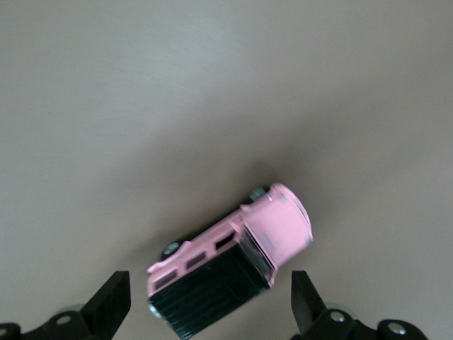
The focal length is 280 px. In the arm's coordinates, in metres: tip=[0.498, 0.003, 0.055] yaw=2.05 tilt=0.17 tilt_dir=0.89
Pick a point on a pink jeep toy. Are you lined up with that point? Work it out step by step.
Pink jeep toy: at (209, 273)
Going straight down, the gripper lands at: (211, 264)
Gap right in the image ≈ -0.001 m
Gap up in the image ≈ -0.005 m
Image right, in the arm's axes = (cos(yaw), sin(yaw)) = (cos(2.05), sin(2.05)) = (-0.461, 0.887)
Image up, in the arm's axes = (-sin(yaw), cos(yaw)) = (-0.887, -0.461)
Move = gap right · image right + gap up · image up = -0.001 · (-0.461, 0.887) + (-0.005) · (-0.887, -0.461) = (0.005, 0.001) m
Goal = tip + move = (0.498, 0.003) + (0.005, 0.001) = (0.503, 0.004) m
Length of the move = √(0.005² + 0.001²) = 0.005 m
Lined up (within 0.02 m)? 0.005 < 0.02, so yes
